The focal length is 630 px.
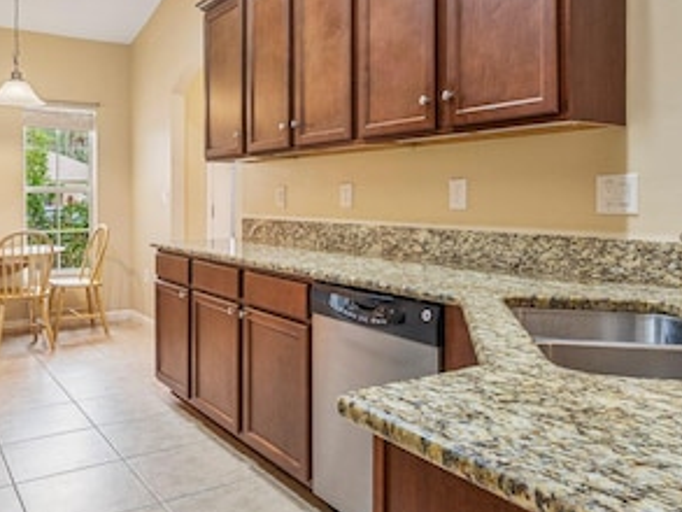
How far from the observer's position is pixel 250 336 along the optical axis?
2650mm

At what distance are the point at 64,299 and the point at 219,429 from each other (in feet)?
9.99

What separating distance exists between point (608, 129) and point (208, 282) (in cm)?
177

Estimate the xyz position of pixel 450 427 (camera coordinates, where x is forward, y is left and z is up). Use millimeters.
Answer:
(762, -123, -197)

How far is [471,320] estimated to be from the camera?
1.46 metres

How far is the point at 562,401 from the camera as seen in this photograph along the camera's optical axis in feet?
2.85

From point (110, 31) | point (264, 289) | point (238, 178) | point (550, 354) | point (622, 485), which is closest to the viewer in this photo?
point (622, 485)

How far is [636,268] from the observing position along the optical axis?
2016 millimetres

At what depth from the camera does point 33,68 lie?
502cm

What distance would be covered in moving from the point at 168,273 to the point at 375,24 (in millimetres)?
1662

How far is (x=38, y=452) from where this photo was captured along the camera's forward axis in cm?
274

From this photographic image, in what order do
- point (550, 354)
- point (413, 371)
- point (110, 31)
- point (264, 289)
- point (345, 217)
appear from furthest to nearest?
point (110, 31) → point (345, 217) → point (264, 289) → point (413, 371) → point (550, 354)

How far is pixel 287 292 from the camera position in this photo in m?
2.41

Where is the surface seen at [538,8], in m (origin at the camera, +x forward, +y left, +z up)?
(1.90, -0.58, 0.74)

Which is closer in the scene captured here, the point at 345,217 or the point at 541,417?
the point at 541,417

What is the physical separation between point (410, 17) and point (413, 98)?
29 centimetres

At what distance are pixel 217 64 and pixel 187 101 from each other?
5.58ft

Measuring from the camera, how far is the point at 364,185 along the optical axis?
2.97 m

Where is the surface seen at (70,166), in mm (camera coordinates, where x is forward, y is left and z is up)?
(5392, 2452, 817)

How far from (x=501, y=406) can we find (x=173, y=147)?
4455 millimetres

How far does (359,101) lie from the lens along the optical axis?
252 cm

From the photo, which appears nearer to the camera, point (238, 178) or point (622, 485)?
point (622, 485)

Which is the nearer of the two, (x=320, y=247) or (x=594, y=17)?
(x=594, y=17)
